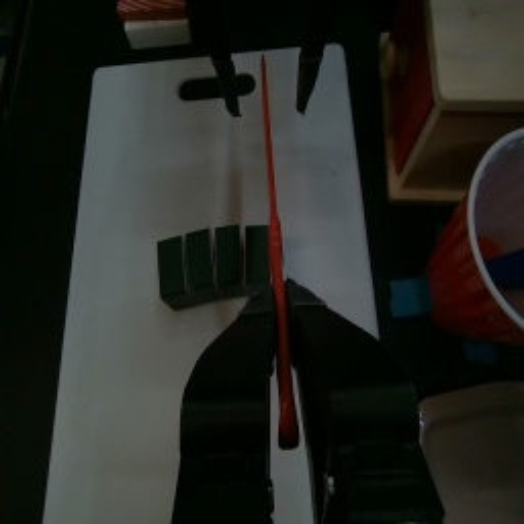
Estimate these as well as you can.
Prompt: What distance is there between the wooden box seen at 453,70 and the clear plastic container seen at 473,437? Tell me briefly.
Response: Best guess: 0.203 m.

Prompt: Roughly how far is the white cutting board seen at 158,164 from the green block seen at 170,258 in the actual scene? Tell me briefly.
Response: Estimated: 0.103 m.

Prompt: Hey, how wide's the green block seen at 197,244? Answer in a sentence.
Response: That'd be about 0.019 m.

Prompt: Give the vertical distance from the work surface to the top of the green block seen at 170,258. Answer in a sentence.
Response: It reaches 0.040 m.

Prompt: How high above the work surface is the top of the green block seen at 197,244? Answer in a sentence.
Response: Its top is 0.040 m up.

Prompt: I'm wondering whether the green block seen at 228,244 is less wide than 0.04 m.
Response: yep

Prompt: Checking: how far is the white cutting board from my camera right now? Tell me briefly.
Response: Depth: 0.319 m.

